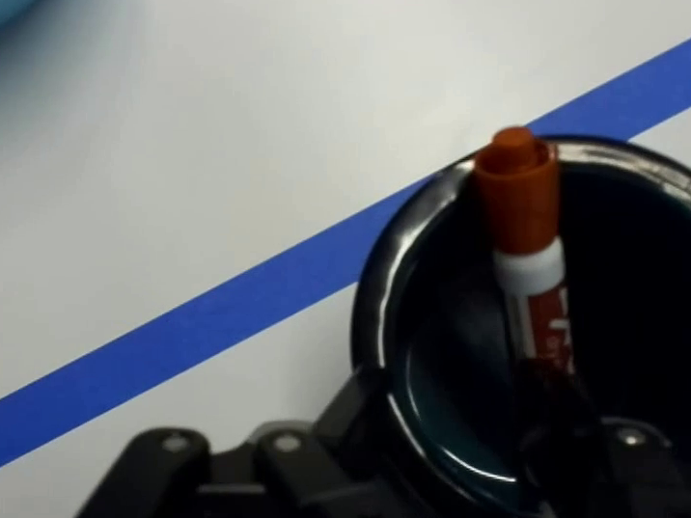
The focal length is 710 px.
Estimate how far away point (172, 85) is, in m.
0.288
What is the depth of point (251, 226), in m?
0.276
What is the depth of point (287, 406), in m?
0.264
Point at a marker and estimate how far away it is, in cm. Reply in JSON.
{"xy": [515, 162], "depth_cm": 15.7}
